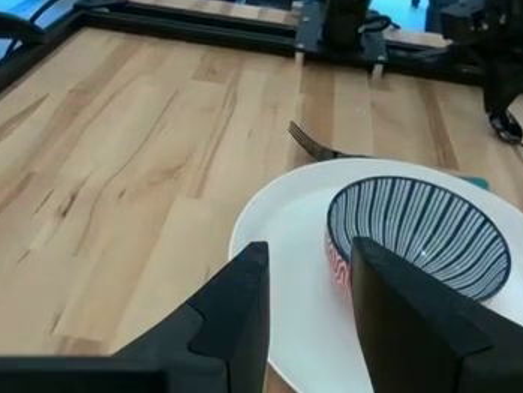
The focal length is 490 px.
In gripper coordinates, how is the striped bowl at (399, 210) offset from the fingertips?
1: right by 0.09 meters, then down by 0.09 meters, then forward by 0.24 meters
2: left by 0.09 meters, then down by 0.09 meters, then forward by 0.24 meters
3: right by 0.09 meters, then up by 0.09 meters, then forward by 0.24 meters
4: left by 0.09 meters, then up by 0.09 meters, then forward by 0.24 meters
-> 1
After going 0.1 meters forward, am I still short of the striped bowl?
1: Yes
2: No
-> 1
